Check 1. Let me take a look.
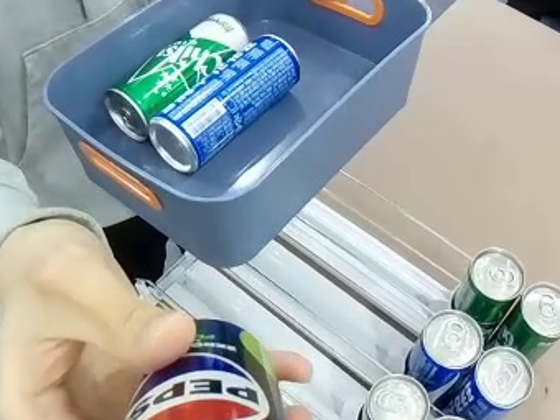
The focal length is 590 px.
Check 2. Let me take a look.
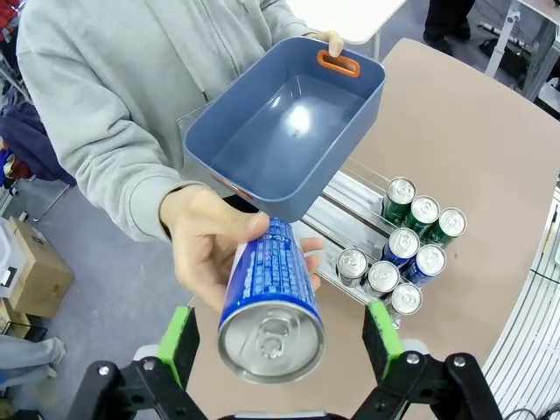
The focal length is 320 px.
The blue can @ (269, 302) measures 40 mm across.
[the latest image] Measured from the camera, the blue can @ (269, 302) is 121 mm away.
